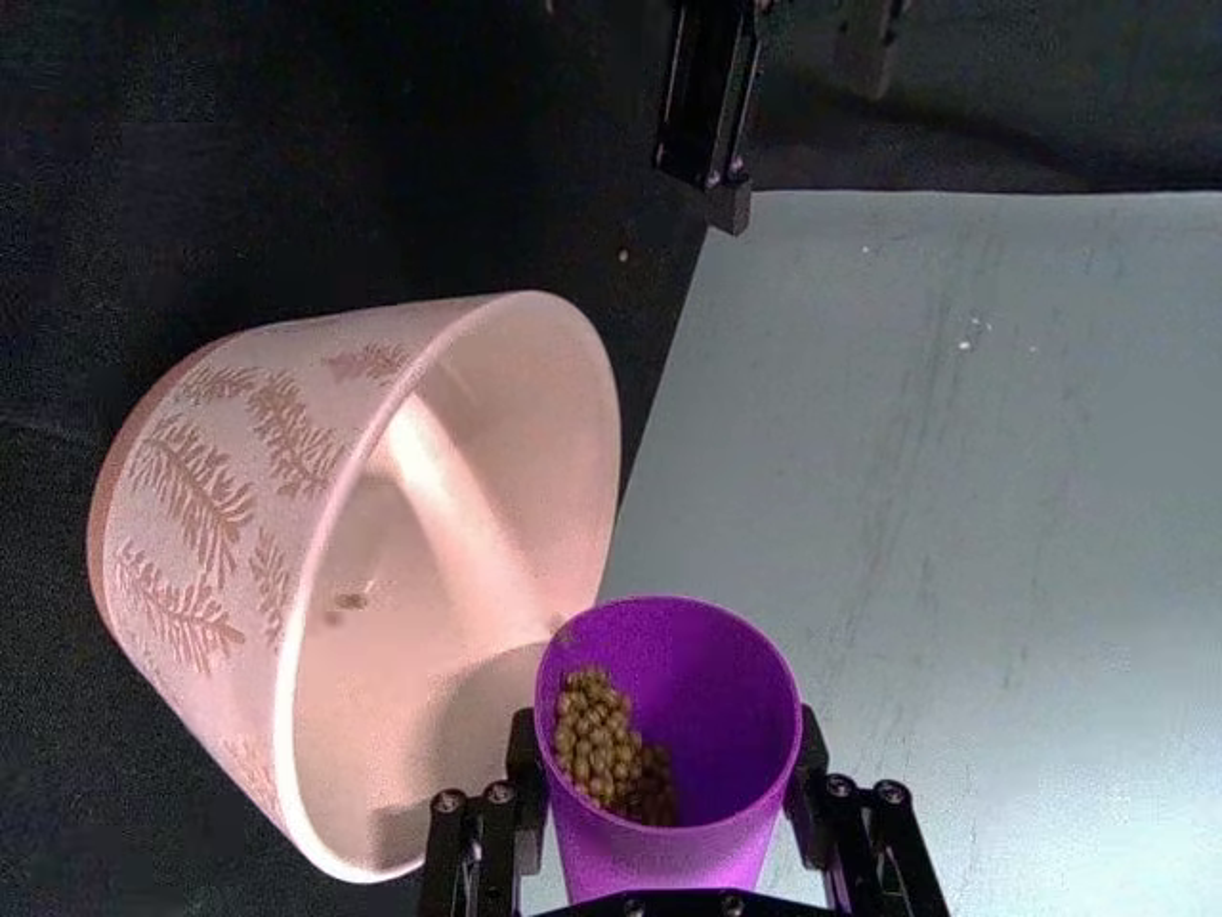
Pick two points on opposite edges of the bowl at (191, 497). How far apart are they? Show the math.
True size ≈ 12.3 cm
Edge pixels: (187, 725), (589, 323)
Apparent size = √((589 − 187)² + (725 − 323)²) = 569 px
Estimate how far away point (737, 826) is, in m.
0.129
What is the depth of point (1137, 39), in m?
0.610
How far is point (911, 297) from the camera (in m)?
0.751
